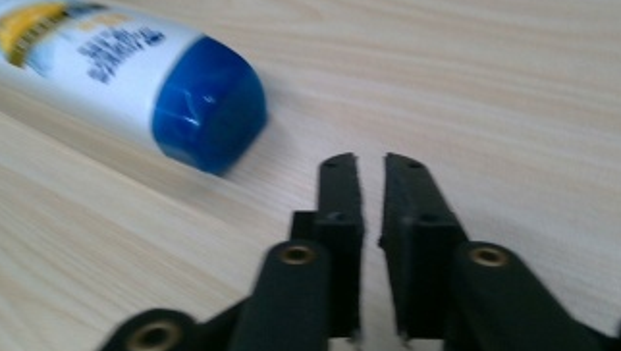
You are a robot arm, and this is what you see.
| lens-to-surface at (265, 78) distance | 19.2 cm |
| range to the surface at (257, 29) | 21.1 cm |
| range to the surface at (353, 134) | 16.5 cm |
| the surface at (188, 294) camera distance | 14.5 cm |
| the surface at (118, 307) camera depth | 14.8 cm |
| distance between the surface at (282, 97) and the surface at (265, 78) | 1.6 cm |
